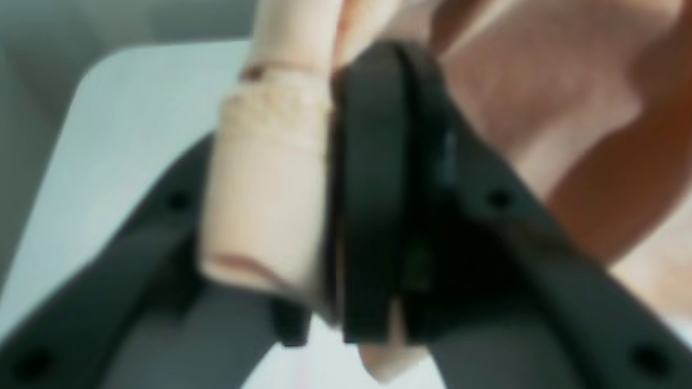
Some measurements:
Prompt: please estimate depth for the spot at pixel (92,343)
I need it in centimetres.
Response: 6.9 cm

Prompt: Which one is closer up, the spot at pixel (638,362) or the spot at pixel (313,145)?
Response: the spot at pixel (638,362)

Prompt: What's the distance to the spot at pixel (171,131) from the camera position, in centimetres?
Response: 58.4 cm

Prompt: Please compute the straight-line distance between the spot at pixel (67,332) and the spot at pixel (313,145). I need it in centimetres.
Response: 3.9 cm

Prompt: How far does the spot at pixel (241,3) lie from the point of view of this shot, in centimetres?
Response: 66.6 cm

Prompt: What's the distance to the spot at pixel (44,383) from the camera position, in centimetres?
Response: 6.4 cm

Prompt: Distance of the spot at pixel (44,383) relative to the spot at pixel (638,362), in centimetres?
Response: 5.4 cm

